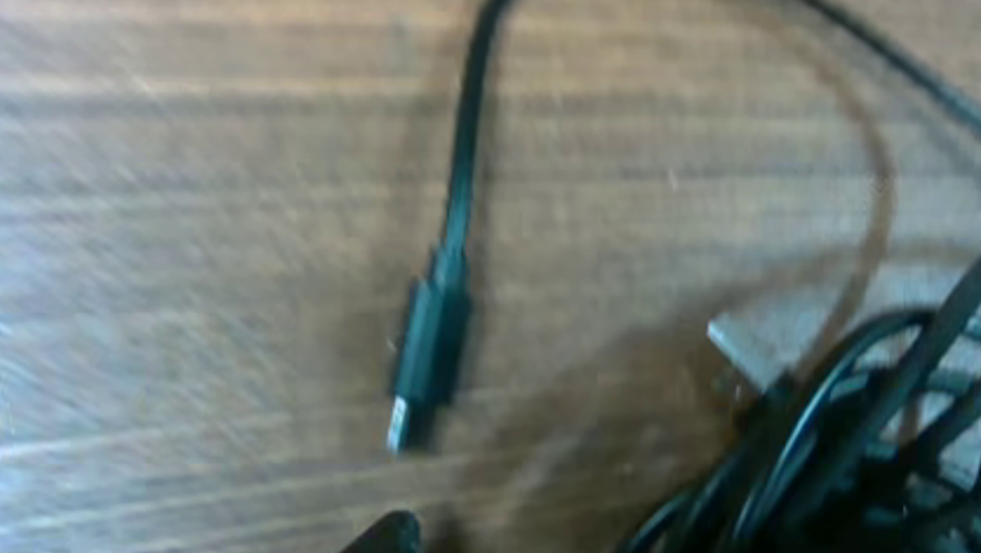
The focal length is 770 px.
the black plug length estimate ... 28 millimeters
